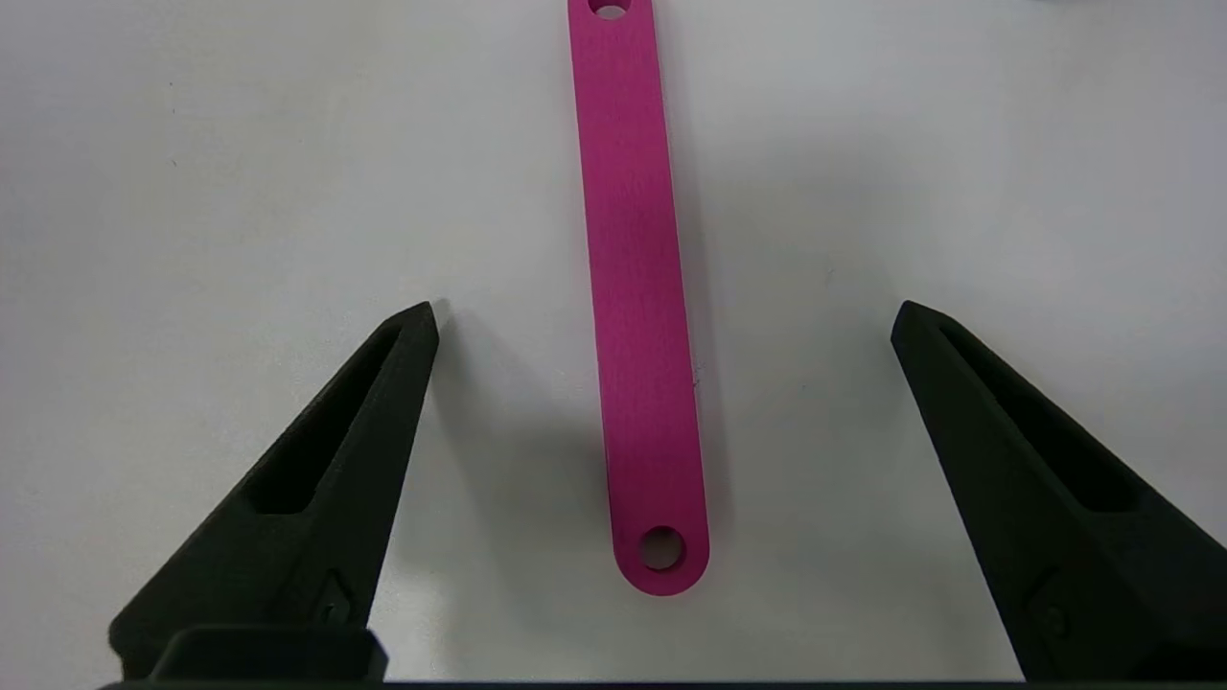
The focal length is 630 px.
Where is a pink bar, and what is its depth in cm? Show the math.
Pixel: (654, 458)
Opposite edges: (592, 299), (683, 292)
Span in pixels = √((683 − 592)² + (299 − 292)²) = 91 px
Actual span ≈ 1.8 cm
Depth = focal length × actual span ÷ span in pixels = 630 × 1.8 ÷ 91 = 12.5 cm
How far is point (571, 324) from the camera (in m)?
0.131
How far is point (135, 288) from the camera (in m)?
0.133
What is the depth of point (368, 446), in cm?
9.2
